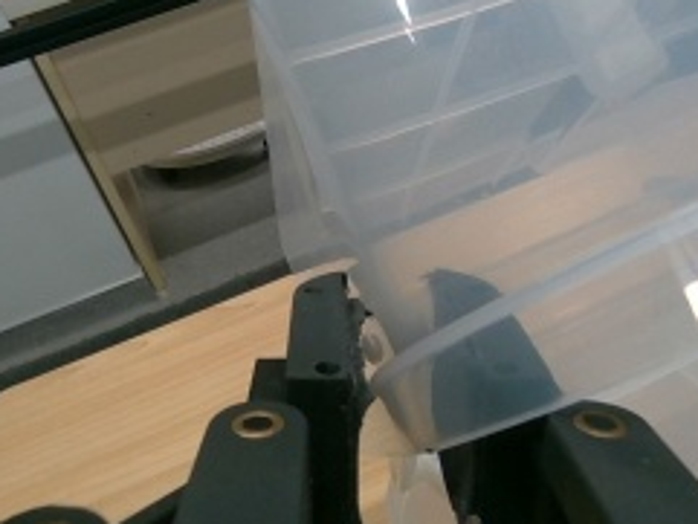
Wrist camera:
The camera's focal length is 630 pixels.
point 221,10 camera depth (mm): 1277
sensor-to-point 198,438 distance (mm): 382
nearer of point 13,102 and point 62,415: point 62,415
depth at point 1,21 (mm): 1119
point 207,510 depth value (mm): 60
d(point 221,10, point 207,510) (mm): 1352
point 105,21 camera distance (mm): 899
line length point 62,415 to point 1,21 (mm): 985
